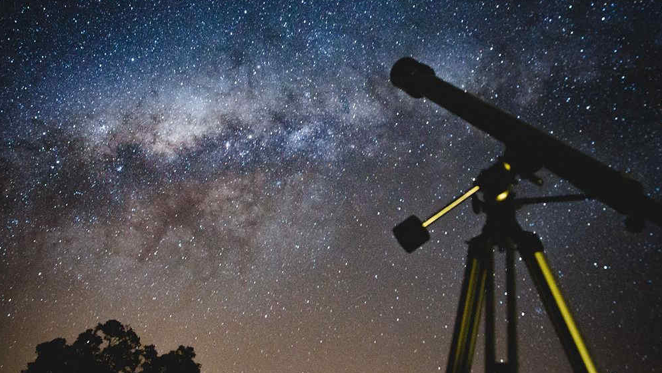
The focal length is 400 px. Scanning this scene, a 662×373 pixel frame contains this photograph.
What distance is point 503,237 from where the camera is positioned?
7.11 ft

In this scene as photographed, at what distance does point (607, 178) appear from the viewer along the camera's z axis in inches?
82.2

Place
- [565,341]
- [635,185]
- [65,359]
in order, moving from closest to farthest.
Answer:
[565,341]
[635,185]
[65,359]

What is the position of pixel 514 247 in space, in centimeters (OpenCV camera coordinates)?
(99, 33, 217)

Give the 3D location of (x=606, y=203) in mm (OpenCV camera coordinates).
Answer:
(1467, 89, 2142)

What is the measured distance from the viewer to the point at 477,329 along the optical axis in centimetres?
216

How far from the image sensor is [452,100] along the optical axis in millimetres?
2670

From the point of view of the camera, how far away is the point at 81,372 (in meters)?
18.1

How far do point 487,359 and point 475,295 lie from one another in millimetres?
323

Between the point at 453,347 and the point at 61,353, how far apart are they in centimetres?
2183

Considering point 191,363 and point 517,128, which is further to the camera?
point 191,363

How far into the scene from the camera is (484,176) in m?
2.29

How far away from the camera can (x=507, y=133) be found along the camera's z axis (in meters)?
2.32

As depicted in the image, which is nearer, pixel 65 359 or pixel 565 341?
pixel 565 341

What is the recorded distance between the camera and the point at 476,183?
2304 millimetres

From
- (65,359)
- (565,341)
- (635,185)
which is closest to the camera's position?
(565,341)

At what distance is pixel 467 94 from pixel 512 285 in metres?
1.26

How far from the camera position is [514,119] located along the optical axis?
240 cm

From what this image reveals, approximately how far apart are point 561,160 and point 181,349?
71.0 ft

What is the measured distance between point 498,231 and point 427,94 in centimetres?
115

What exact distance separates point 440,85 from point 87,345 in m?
21.2

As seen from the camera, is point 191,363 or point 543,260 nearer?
point 543,260

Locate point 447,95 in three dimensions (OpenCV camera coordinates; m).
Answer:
(0.79, -0.61, 2.71)
